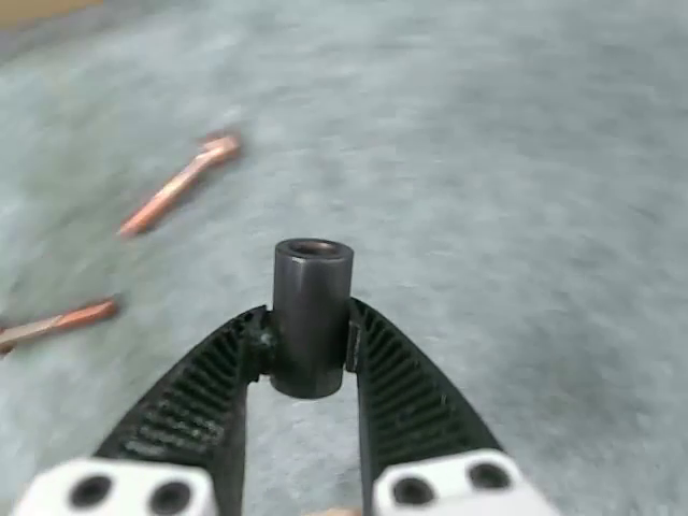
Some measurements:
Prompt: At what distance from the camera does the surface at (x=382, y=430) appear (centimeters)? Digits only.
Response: 8.9

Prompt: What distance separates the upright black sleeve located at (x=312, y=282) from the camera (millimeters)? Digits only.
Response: 113

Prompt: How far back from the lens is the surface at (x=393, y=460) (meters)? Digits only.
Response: 0.082

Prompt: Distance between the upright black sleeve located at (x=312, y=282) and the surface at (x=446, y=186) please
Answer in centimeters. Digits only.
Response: 16.0

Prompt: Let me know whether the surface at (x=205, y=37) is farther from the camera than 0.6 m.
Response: no

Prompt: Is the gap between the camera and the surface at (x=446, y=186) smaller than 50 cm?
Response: yes

